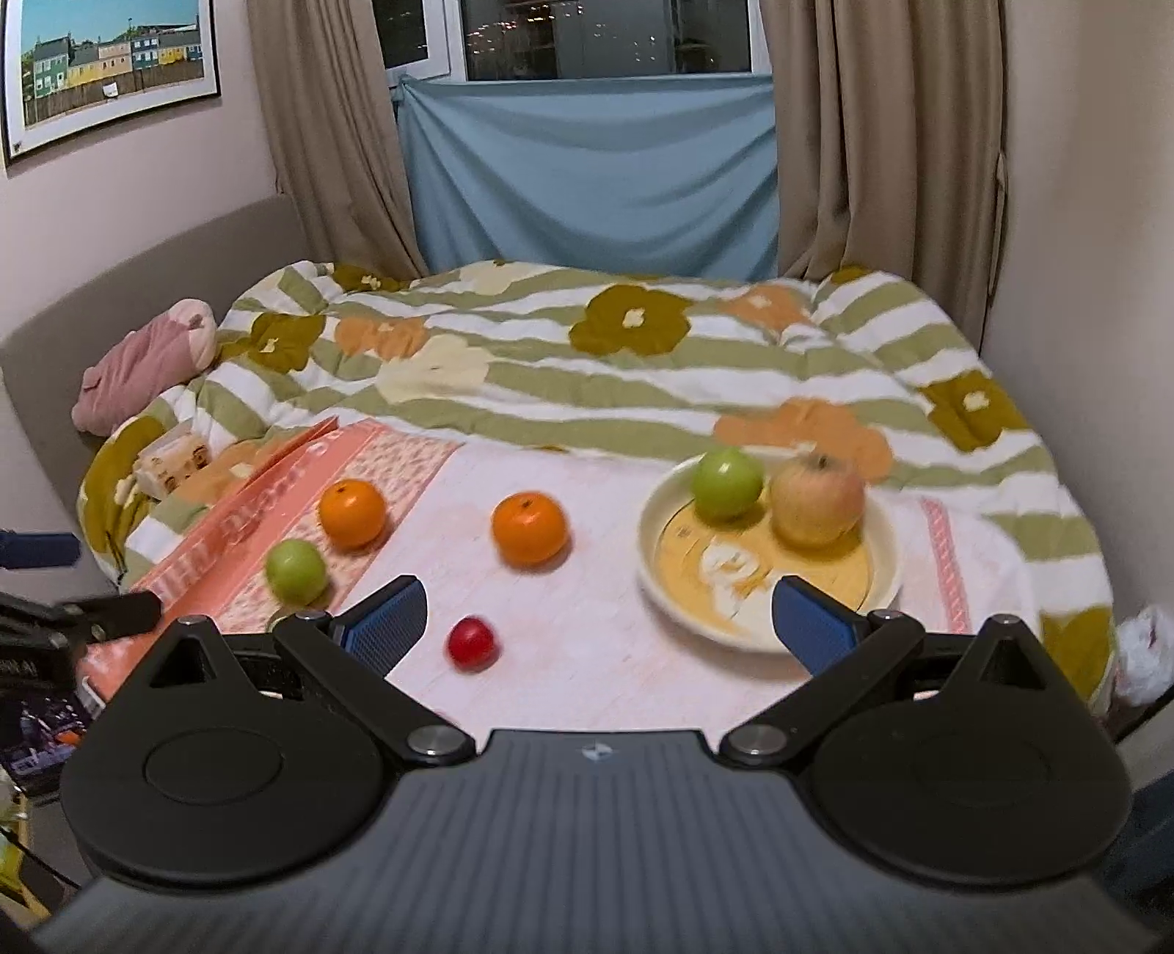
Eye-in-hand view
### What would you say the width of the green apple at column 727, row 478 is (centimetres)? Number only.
5.5

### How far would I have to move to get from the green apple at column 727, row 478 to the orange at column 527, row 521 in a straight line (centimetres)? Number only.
15.2

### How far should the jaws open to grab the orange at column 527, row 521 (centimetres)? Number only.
5.6

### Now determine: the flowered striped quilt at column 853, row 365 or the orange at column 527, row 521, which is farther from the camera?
flowered striped quilt

